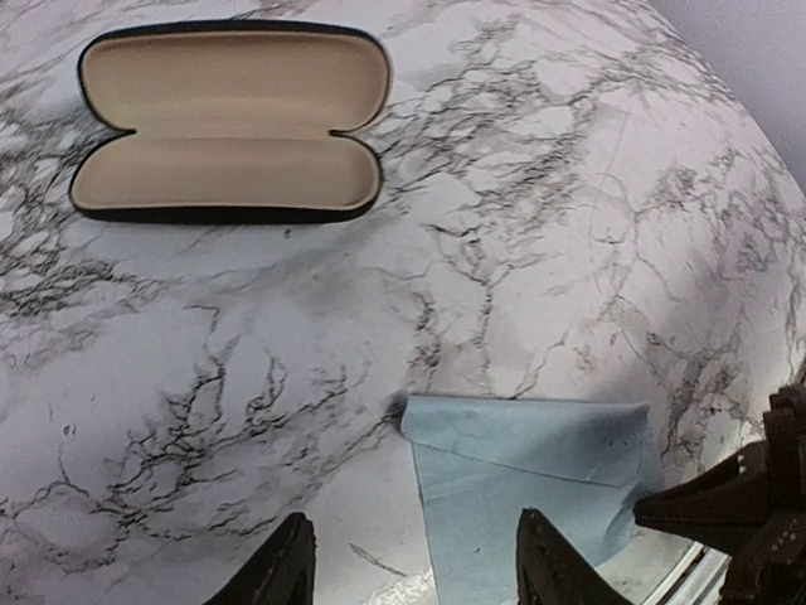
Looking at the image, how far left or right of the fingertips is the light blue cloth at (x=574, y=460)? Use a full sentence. The lateral shift required before the jaws line up with the light blue cloth at (x=574, y=460) is 8.4 cm right.
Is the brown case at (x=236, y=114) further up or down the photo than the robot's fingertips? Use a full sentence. In the photo, the brown case at (x=236, y=114) appears further up.
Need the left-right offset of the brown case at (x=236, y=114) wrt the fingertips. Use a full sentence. Measured left/right from the fingertips, the brown case at (x=236, y=114) sits 9.5 cm left.
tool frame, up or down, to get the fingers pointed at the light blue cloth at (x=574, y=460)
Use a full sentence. To aim directly at the light blue cloth at (x=574, y=460), the end effector must shift, in its own frame, down.
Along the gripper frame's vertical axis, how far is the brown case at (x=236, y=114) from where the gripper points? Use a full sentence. Seen from the wrist camera, the brown case at (x=236, y=114) sits off the gripper axis vertically, at 10.0 cm up.
